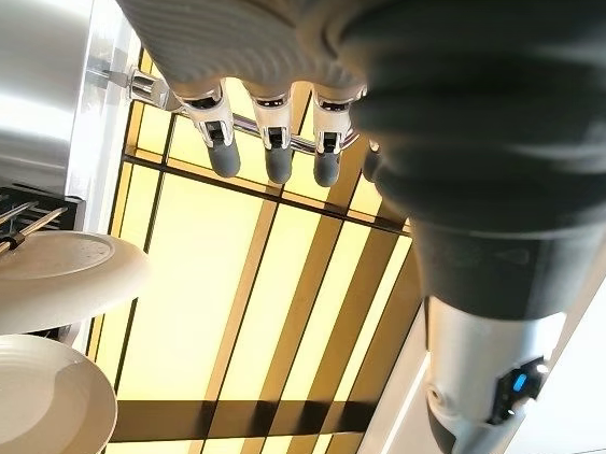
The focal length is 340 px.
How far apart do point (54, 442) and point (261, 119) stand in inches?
17.95

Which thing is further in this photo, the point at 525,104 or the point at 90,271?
the point at 90,271

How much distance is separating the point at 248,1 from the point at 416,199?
0.168 ft

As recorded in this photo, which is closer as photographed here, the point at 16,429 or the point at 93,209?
the point at 16,429

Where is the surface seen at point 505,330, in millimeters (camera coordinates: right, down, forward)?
(41, 21, 67)

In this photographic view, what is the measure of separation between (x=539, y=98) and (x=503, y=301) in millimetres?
36

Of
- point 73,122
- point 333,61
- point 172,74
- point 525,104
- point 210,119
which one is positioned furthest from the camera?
point 73,122

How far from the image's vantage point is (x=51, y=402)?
406mm

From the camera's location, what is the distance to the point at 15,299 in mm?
263

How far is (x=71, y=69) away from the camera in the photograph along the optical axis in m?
0.451

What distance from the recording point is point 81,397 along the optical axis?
1.391ft

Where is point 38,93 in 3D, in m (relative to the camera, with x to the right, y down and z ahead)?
(-0.337, -0.170, 0.440)

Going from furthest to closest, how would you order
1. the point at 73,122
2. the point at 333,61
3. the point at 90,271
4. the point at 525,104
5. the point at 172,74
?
the point at 73,122
the point at 90,271
the point at 172,74
the point at 333,61
the point at 525,104

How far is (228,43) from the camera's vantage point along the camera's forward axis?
0.278ft

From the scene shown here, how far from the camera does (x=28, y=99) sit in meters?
0.437

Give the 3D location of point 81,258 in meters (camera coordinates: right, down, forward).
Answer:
(-0.223, 0.032, 0.339)

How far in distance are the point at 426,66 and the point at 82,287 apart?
0.337 meters

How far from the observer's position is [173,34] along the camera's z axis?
84 millimetres

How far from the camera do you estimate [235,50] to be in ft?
0.284

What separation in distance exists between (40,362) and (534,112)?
555mm

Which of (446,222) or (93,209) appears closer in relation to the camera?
(446,222)

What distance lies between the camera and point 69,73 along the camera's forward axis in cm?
45.2

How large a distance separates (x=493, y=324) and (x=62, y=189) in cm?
58.4
